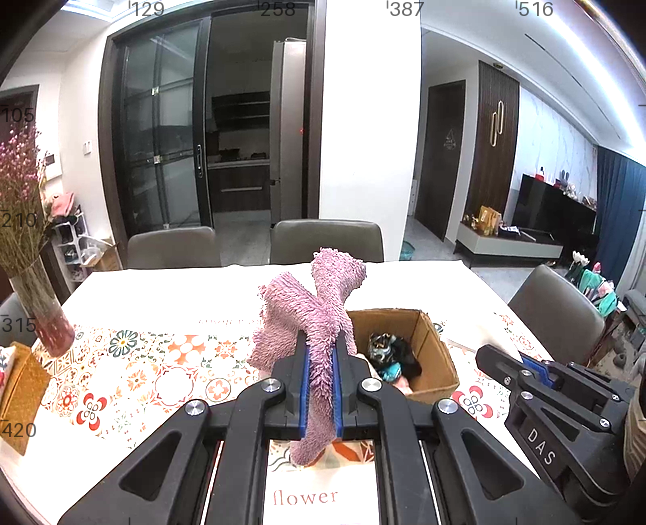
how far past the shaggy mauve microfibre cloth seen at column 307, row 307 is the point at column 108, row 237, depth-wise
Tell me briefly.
The point at column 108, row 237 is farther by 1.260 m.
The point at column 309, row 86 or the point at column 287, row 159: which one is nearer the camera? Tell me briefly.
It looks like the point at column 309, row 86 is nearer.
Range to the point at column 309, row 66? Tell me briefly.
The camera is 1.092 m from the point at column 309, row 66.
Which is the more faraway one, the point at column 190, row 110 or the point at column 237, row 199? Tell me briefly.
The farther one is the point at column 237, row 199.
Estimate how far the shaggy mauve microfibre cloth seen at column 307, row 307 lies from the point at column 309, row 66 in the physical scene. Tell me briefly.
Around 1.584 m.
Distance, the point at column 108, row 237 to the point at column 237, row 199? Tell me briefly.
I'd say 2.095 m.
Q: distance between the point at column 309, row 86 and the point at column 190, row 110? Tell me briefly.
Best guess: 0.767 m.
